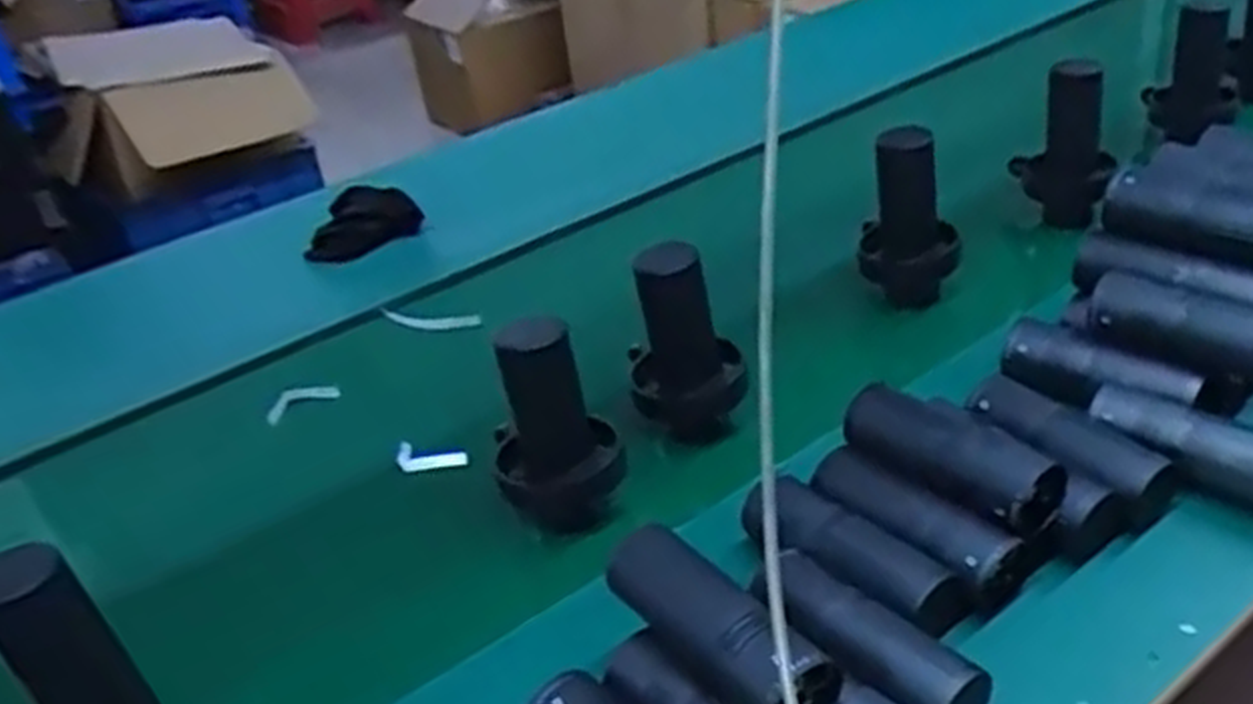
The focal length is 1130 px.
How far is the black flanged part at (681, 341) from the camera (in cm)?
92.5
